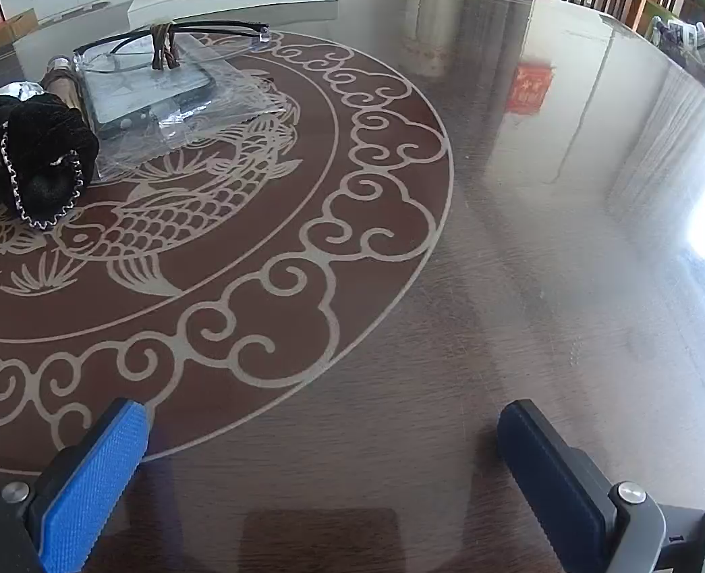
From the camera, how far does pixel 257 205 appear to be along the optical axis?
0.16m

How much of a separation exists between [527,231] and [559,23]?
1.265 ft

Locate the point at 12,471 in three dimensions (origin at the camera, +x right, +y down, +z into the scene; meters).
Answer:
(-0.106, 0.060, 0.088)

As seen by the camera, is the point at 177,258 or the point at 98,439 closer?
the point at 98,439

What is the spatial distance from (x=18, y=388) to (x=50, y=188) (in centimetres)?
8.7

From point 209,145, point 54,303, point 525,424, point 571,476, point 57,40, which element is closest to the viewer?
point 571,476

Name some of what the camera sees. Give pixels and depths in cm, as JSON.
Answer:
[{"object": "table", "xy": [516, 225], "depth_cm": 16.1}]

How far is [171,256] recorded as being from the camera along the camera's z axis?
5.55 inches

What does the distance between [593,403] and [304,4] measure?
0.38m

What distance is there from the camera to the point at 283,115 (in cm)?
19.7

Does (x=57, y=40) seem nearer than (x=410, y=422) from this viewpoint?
No

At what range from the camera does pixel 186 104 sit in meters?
0.19

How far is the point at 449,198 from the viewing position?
0.17m

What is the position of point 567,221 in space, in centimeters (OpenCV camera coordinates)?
(9.6, -2.8, 16.5)

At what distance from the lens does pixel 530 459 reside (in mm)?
91

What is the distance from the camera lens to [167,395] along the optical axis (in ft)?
0.36

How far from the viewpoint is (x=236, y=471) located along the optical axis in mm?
101

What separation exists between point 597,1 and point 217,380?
227.6 cm
